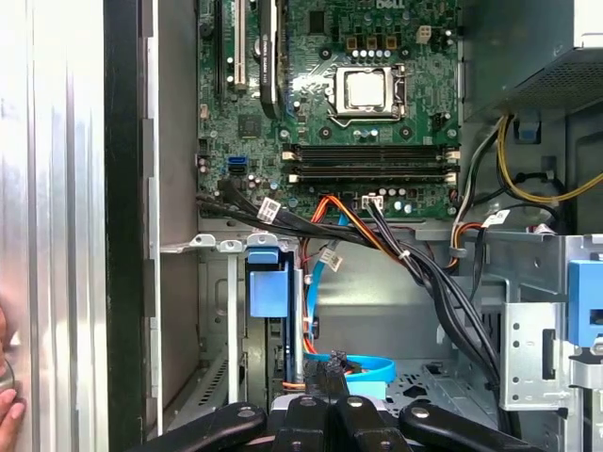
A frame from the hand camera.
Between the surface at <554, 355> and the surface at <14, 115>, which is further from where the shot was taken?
surface at <14, 115>
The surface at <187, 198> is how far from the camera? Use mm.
325
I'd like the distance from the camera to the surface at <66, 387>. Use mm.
376
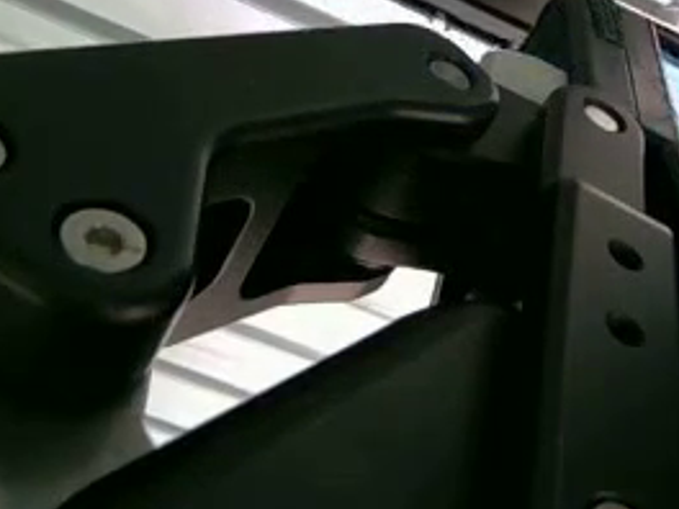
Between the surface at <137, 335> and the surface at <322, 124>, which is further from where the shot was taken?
surface at <322, 124>
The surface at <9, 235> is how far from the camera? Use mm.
75
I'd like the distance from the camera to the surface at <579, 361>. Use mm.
78
